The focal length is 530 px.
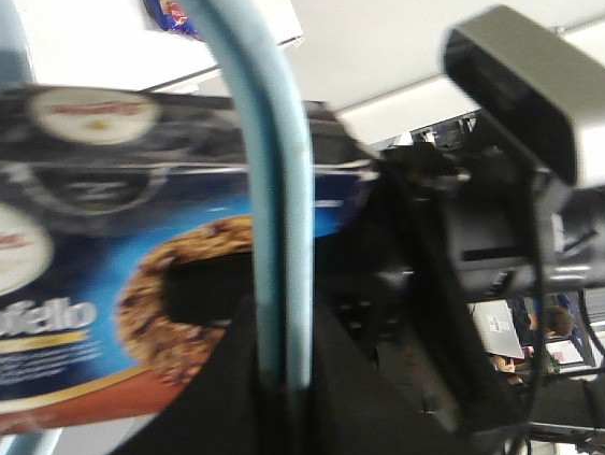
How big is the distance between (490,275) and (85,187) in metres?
0.160

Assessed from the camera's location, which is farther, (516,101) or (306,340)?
(516,101)

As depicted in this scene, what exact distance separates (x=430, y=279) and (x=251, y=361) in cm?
11.3

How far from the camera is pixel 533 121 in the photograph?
0.568 ft

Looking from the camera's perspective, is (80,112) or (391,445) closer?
(391,445)

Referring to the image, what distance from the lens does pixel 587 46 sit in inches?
44.04

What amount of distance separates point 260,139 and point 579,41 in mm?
1241

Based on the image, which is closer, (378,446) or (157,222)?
(378,446)

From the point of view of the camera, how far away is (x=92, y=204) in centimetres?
14.2

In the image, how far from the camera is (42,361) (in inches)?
6.39

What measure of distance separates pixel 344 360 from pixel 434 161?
154 millimetres

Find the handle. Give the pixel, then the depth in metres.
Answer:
(272, 176), 0.086 metres

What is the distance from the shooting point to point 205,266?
0.173 metres

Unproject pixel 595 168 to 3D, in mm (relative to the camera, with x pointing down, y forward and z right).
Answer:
(-19, 170, 91)

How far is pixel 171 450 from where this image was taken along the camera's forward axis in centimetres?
6.8

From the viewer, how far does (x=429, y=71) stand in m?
1.213

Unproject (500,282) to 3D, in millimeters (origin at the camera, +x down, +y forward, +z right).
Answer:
(22, 226, 82)

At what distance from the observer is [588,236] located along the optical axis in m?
0.240
